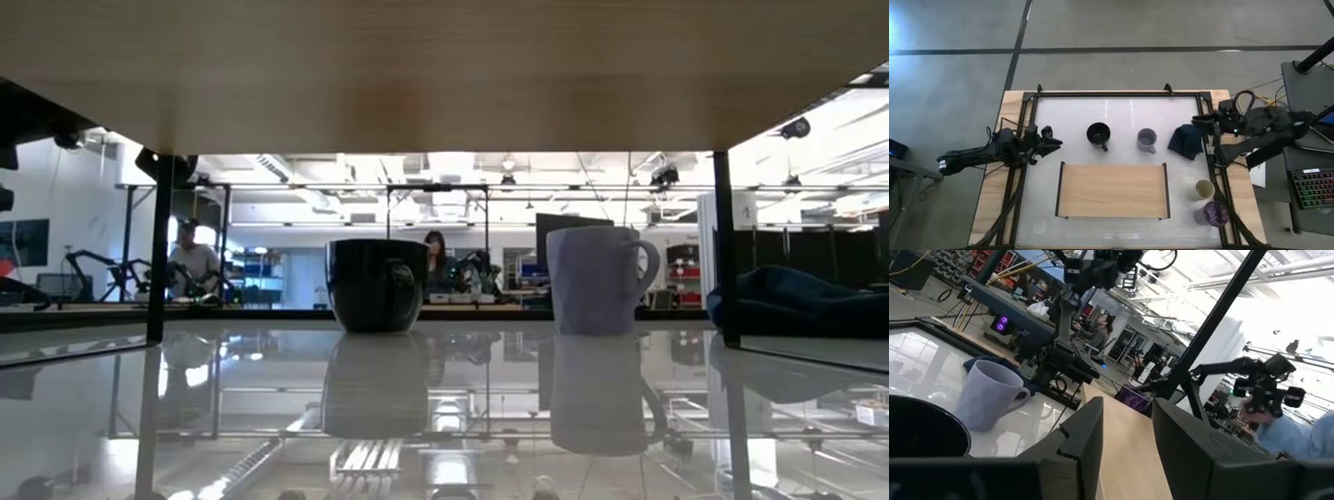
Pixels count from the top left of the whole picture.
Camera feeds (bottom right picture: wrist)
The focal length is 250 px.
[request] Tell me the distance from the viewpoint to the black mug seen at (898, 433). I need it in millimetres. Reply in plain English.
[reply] The black mug seen at (898, 433) lies at roughly 268mm from the camera.
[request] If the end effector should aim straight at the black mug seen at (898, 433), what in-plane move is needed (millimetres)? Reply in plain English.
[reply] Relative to where the gripper currently aims, the black mug seen at (898, 433) lies 239mm left and 107mm down.
